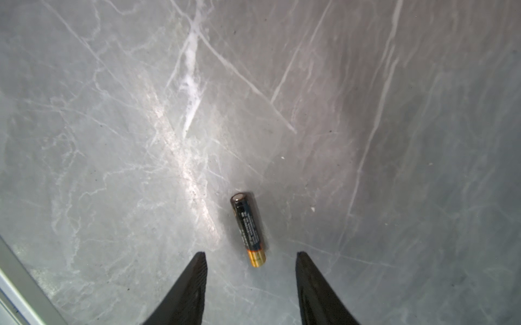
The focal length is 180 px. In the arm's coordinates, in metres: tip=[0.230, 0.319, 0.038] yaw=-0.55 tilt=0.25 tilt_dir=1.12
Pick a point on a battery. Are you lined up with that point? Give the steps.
Battery: pixel (241, 207)
Where the gripper would land: (252, 241)
Error right in the image ≈ -0.006 m
Error up in the image ≈ 0.022 m
Image right, in the arm's axes = (cos(yaw), sin(yaw)) = (cos(-0.55), sin(-0.55)) = (0.853, -0.523)
Image up, in the arm's axes = (-sin(yaw), cos(yaw)) = (0.523, 0.853)
Move = error right × image right + error up × image up = -0.006 × (0.853, -0.523) + 0.022 × (0.523, 0.853) = (0.006, 0.022) m
New position = tip + move = (0.230, 0.319) + (0.006, 0.022) = (0.236, 0.341) m
Distance to move = √(0.006² + 0.022²) = 0.023 m
Lined up (within 0.02 m)? 0.023 ≥ 0.02, so no
